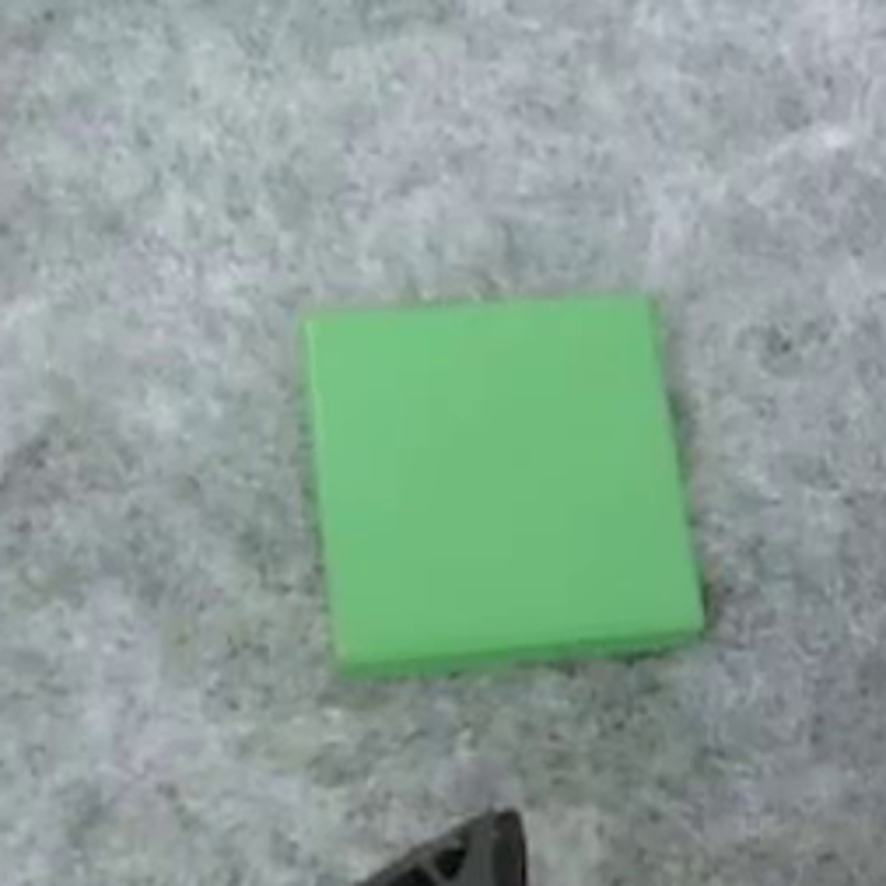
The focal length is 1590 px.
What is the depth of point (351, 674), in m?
0.152
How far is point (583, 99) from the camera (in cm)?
17.6
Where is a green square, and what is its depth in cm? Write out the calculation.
Position in the image: (506, 478)
Opposite edges: (312, 497), (682, 464)
Apparent size = sqrt((682 - 312)^2 + (497 - 464)^2) = 371 px
Physical size: about 3.7 cm
Distance from the camera = focal length * physical size / apparent size = 1590 * 3.7 / 371 = 15.9 cm
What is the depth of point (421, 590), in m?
0.152
